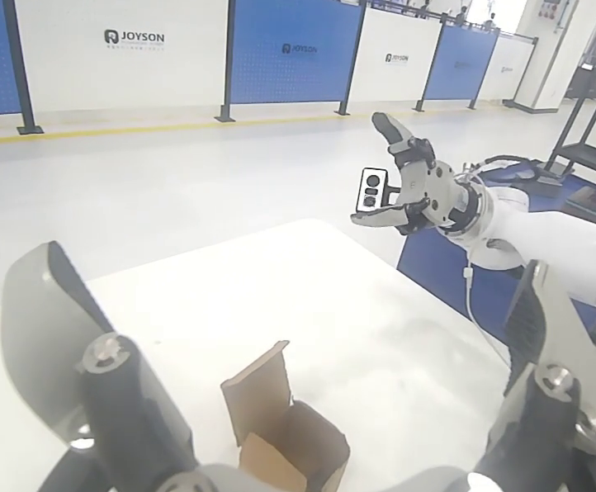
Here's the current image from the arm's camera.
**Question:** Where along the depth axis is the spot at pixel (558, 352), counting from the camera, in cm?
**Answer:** 8.6 centimeters

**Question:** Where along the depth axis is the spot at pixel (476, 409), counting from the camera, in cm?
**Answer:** 54.9 centimeters

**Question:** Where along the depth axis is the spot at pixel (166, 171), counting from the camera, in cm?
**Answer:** 267.7 centimeters

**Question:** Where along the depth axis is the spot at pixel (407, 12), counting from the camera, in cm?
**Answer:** 426.1 centimeters

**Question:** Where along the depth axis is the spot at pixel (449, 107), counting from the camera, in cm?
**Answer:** 528.1 centimeters

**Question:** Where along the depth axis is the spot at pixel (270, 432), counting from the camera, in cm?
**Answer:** 41.8 centimeters

